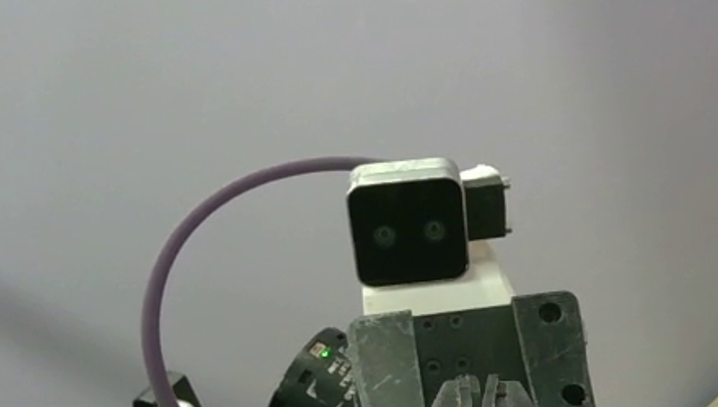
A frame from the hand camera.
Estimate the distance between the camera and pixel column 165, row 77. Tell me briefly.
744 millimetres or so.

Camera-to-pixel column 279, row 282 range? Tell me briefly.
About 752 millimetres from the camera.

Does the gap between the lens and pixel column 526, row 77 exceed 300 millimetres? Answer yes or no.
Yes.

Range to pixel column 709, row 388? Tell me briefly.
Approximately 763 millimetres.

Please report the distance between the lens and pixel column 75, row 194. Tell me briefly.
Depth: 748 millimetres.

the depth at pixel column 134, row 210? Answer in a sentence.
I'd say 750 millimetres.

